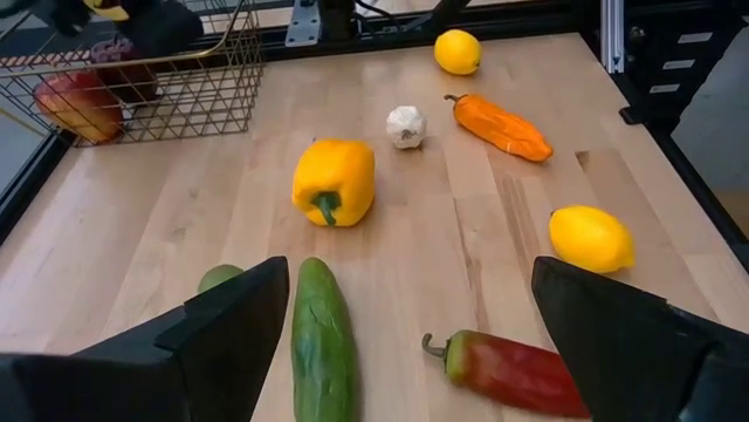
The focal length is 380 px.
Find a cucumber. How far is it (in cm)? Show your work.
Location: (323, 346)
Endpoints: (291, 339), (354, 339)
Size in pixels = 354 − 291 = 63 px
Actual size ≈ 4.6 cm
Depth = focal length × actual size / size in pixels = 380 × 4.6 / 63 = 27.7 cm
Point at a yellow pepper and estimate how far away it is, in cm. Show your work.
Location: (334, 175)
Endpoints: (330, 225), (337, 140)
Size in pixels = √((337 − 330)² + (225 − 140)²) = 85 px
Actual size ≈ 7.9 cm
Depth = focal length × actual size / size in pixels = 380 × 7.9 / 85 = 35.3 cm
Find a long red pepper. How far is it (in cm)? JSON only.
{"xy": [510, 371], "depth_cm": 25.3}
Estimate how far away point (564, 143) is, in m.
0.424
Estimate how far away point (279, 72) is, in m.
0.571
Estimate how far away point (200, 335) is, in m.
0.065
